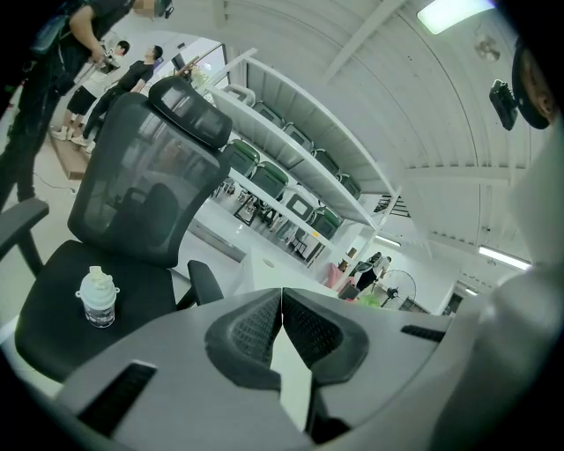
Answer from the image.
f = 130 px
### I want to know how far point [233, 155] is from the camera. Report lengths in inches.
Approximately 38.5 in.

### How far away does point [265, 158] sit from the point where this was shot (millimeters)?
Approximately 1489 mm.

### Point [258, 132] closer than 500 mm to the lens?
No.

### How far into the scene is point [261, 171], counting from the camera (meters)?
Approximately 1.035 m.

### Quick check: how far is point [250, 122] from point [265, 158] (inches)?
Approximately 21.6 in.

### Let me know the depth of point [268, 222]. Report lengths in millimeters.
Approximately 4919 mm.

